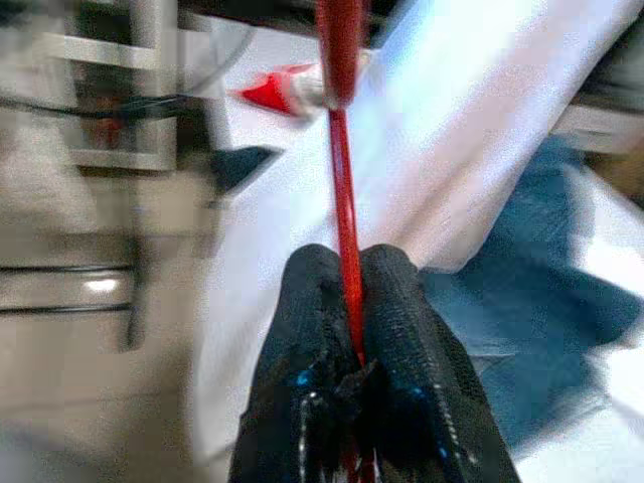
(1) Give me the range from the camera to the point at (271, 363). [cm] Just the number.
Solution: 6.2
(2) In this image, is the point at (575, 432) over 60 cm away from the camera?
Solution: No
(3) Check whether the point at (67, 65) lies at a greater depth than the point at (312, 297).
Solution: Yes
(4) At what distance from the camera does the point at (150, 54) appear (cm)? Just the number.
Solution: 94.4
(5) Depth of the point at (337, 375) from the viewer (cm)? Just the number.
Solution: 6.0
(6) Is the point at (615, 419) less than 20 cm out from the lens?
Solution: No
